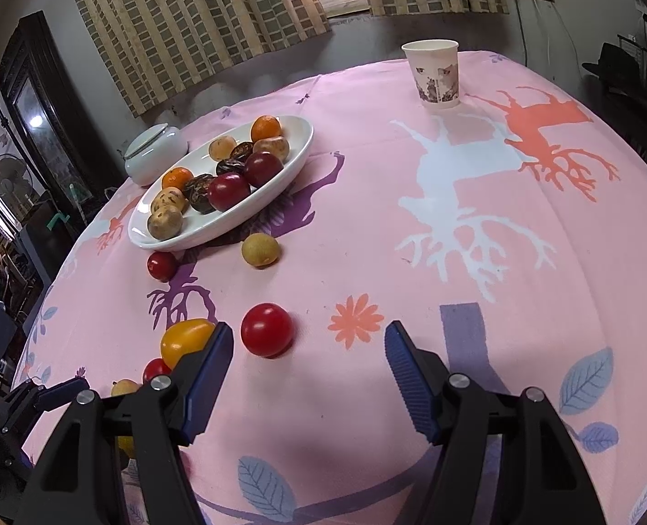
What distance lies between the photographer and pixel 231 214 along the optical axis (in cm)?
21.4

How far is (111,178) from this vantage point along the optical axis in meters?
1.164

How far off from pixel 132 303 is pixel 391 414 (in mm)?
263

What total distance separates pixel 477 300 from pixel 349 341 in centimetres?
7.7

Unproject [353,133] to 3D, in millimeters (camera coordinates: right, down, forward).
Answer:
(37, -153, 307)

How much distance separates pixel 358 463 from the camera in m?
0.110

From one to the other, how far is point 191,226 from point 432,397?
28.5 centimetres

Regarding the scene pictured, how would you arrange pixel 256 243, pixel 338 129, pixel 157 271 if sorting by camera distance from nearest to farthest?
pixel 256 243
pixel 157 271
pixel 338 129

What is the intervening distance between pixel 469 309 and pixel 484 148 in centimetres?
16.5

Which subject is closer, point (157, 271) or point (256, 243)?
point (256, 243)

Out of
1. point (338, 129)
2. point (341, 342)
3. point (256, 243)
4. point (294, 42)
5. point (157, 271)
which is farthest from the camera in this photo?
point (294, 42)

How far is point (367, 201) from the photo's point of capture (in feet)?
0.735

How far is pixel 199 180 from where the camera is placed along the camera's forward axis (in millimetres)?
289

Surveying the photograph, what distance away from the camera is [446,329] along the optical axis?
0.458ft

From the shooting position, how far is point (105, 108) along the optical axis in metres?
0.944

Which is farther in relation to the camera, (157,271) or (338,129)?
(338,129)

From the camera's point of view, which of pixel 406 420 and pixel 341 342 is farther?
pixel 341 342

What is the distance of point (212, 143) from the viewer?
344mm

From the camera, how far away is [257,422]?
0.450 feet

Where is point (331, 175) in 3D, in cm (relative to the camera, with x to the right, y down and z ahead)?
(0.8, -8.5, 26.5)

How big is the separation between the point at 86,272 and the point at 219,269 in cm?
29.8

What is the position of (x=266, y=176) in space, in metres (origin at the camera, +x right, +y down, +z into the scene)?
(-0.053, -0.082, 0.252)

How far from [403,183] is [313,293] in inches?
4.79
